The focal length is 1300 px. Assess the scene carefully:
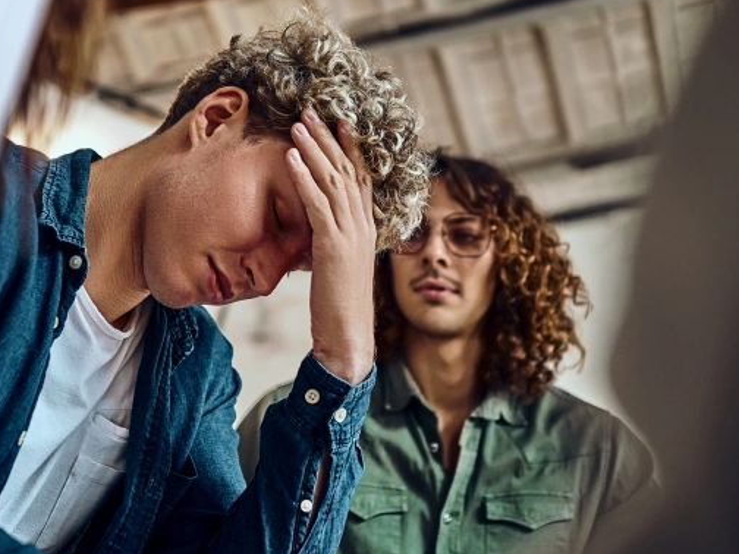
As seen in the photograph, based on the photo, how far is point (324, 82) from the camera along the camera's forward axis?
4.52ft

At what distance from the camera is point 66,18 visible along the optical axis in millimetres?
764

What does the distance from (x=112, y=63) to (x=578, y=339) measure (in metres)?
1.03

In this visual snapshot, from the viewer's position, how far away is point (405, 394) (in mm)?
1978

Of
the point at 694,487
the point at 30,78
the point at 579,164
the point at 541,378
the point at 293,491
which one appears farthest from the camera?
the point at 579,164

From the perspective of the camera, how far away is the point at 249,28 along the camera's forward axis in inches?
104

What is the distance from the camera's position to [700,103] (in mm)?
2052

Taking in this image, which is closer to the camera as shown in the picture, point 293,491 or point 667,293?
point 293,491

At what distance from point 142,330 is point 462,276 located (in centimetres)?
74

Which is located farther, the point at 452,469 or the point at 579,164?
the point at 579,164

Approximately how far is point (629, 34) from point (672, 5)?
12 cm

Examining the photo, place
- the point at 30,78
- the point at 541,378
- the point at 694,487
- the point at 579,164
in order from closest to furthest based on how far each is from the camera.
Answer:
the point at 30,78
the point at 694,487
the point at 541,378
the point at 579,164

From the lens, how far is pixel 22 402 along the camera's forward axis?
1209 millimetres

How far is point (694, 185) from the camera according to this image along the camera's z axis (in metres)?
1.98

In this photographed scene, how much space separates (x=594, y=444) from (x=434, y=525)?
0.30 metres

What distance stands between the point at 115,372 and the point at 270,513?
237mm

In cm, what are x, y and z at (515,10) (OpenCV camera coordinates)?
(30, -55, 269)

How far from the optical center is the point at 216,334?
1.53 metres

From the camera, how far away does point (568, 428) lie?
80.6 inches

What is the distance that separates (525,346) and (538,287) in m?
0.11

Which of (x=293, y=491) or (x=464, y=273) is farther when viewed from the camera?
(x=464, y=273)

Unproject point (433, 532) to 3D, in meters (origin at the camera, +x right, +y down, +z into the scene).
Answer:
(0.09, 0.37, 1.89)

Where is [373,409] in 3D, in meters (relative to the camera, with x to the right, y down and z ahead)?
(0.01, 0.20, 1.97)
